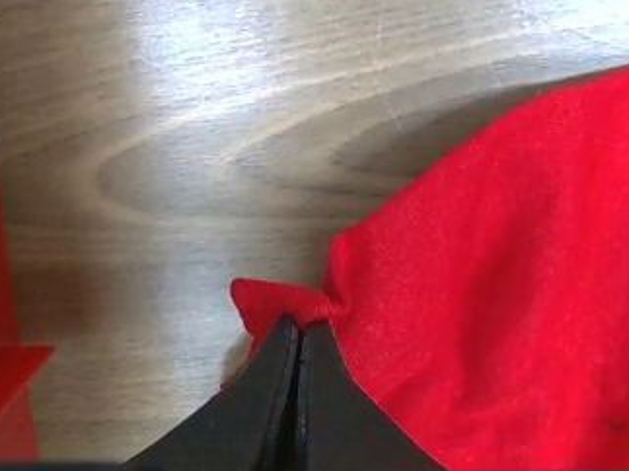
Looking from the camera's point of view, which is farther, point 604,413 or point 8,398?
point 604,413

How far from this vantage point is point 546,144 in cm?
17.5

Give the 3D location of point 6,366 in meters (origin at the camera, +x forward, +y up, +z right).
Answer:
(0.169, -0.029, -0.068)

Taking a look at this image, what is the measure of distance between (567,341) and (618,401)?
0.022 meters

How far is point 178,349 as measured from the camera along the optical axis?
0.639 ft

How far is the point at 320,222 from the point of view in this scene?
18.5 cm

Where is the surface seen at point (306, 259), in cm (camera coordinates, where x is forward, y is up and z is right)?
(18.8, -0.6, -0.2)

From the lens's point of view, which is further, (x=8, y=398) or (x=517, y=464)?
(x=517, y=464)

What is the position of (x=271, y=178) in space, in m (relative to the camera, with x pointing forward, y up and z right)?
(0.183, 0.014, -0.010)

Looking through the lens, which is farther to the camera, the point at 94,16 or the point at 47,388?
the point at 47,388

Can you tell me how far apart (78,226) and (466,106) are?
3.83 inches

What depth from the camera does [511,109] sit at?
6.93 inches

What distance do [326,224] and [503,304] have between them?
0.047m

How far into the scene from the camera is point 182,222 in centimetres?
18.6

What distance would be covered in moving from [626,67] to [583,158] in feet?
0.075

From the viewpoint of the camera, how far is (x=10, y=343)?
0.614 feet

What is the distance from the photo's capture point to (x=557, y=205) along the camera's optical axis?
178 millimetres

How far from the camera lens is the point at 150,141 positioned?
18.1 cm

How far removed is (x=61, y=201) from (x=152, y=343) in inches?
1.65

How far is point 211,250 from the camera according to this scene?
0.615 ft
